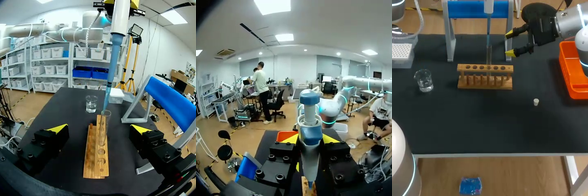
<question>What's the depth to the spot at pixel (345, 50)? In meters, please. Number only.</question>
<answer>3.16</answer>
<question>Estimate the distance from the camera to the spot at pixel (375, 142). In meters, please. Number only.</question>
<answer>1.07</answer>
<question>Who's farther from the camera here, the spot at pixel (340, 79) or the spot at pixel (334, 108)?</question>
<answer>spot at pixel (340, 79)</answer>
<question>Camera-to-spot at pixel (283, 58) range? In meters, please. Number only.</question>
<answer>4.74</answer>
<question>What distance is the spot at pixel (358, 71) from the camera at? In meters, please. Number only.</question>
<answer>4.88</answer>
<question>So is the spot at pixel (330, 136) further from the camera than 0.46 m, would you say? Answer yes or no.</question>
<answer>Yes.</answer>
